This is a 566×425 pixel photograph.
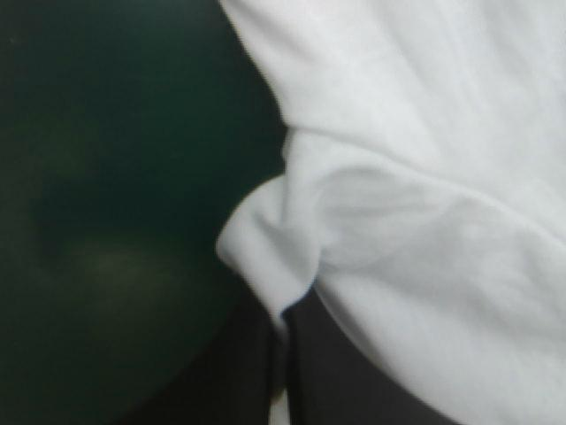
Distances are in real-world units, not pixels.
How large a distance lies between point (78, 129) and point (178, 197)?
0.028 metres

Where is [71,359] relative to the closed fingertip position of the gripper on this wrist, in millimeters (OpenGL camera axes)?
(-60, -16, -3)

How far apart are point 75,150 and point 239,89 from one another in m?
0.042

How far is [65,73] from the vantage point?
0.327 feet

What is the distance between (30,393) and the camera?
12.5cm

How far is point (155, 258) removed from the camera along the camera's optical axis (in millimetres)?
116

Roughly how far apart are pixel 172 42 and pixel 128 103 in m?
0.017

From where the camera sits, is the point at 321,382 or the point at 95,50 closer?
the point at 321,382

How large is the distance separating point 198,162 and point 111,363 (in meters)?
0.064

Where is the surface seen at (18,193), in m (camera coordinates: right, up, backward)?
(-0.063, -0.001, -0.107)

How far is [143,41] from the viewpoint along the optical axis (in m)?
0.100

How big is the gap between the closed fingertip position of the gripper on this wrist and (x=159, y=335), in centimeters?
3.7

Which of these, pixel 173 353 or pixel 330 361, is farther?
pixel 173 353

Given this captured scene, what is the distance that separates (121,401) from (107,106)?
0.086 metres

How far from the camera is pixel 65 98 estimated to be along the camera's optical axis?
101 millimetres

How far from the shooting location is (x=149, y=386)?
0.129 m

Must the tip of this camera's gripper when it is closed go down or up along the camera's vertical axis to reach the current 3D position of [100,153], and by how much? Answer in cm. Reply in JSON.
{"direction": "up", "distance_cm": 4.0}

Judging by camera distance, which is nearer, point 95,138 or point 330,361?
point 330,361

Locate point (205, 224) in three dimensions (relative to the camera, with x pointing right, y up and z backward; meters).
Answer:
(-0.019, -0.009, -0.115)

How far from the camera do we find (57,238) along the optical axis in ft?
0.367

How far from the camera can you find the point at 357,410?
6.1 centimetres

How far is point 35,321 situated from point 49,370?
16mm

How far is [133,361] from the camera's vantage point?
0.126 meters

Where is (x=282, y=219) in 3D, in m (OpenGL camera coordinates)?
(0.001, -0.007, -0.114)
